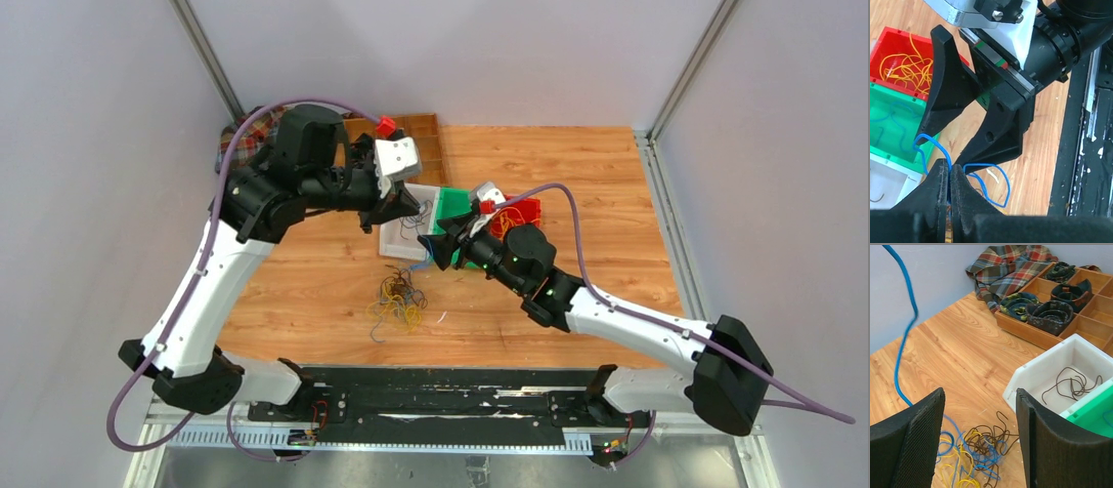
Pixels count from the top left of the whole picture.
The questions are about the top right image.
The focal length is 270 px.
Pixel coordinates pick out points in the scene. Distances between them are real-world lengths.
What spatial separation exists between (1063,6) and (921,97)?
32.2 centimetres

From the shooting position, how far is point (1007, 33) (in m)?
0.18

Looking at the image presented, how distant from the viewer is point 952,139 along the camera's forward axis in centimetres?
53.5

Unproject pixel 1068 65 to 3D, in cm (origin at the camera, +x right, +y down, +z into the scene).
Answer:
(6.1, -4.5, 23.2)

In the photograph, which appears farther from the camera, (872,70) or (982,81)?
(872,70)

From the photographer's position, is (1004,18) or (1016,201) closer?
(1004,18)

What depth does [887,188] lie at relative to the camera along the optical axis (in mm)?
499

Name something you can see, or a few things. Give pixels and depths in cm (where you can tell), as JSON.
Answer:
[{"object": "red bin", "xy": [887, 41], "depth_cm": 52.6}, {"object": "blue wire", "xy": [985, 164]}]

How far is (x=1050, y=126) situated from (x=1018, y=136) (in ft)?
1.11

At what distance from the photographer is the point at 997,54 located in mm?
191

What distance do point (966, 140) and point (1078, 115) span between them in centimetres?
22.5

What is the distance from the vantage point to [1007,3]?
15.2cm

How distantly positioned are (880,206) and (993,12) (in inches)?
18.08

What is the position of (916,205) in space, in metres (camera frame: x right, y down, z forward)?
(-0.024, 0.026, 0.081)

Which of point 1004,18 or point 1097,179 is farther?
point 1097,179

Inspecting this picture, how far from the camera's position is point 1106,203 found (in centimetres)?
51.0

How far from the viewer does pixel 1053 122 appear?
55.2cm

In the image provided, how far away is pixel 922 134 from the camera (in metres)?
0.26
